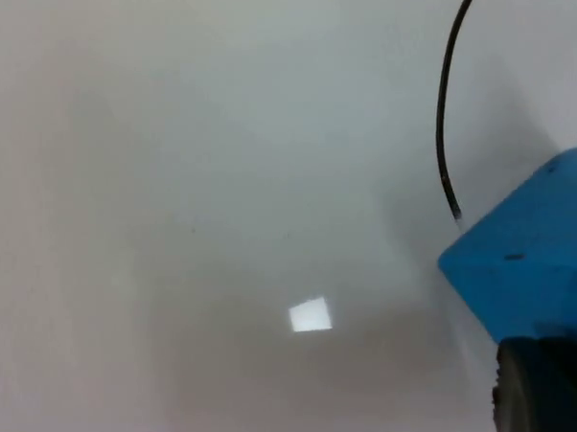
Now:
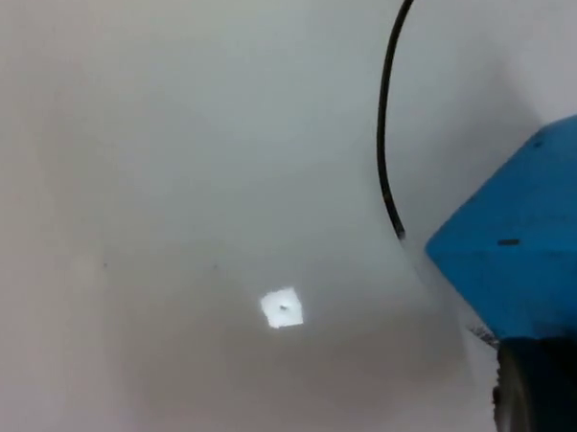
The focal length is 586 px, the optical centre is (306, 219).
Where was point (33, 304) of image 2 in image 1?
[130, 261]
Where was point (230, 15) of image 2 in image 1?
[305, 11]
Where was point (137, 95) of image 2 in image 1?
[223, 80]
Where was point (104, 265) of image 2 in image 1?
[191, 230]
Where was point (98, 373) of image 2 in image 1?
[184, 325]
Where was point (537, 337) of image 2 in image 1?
on the gripper
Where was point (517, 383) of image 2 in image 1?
on the gripper
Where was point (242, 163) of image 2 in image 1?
[312, 144]
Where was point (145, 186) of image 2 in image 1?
[228, 161]
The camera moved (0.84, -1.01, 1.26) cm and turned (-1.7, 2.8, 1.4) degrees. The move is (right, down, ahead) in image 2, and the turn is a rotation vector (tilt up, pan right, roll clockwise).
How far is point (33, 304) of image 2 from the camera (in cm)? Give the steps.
Match in image 1: (130, 261)
Lens distortion: small
Corrected for the turn = (130, 261) rotated by (1.7, -2.8, -1.4) degrees = (100, 249)
Disparity in x = 100 − 33 = 67 px
Pixels from centre = 100 − 306 = -206 px
Depth = (focal length × move right − pixels from centre × move ahead) / disparity = (586 × 0.84 − (-206) × 1.26) / 67 = (492.24 − (-259.56)) / 67 = 751.8 / 67 = 11.2 cm
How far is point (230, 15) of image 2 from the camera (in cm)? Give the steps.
Match in image 1: (305, 11)
Lens distortion: small
Corrected for the turn = (305, 11) rotated by (1.7, -2.8, -1.4) degrees = (271, -9)
Disparity in x = 271 − 230 = 41 px
Pixels from centre = 271 − 306 = -35 px
Depth = (focal length × move right − pixels from centre × move ahead) / disparity = (586 × 0.84 − (-35) × 1.26) / 41 = (492.24 − (-44.1)) / 41 = 536.34 / 41 = 13.1 cm
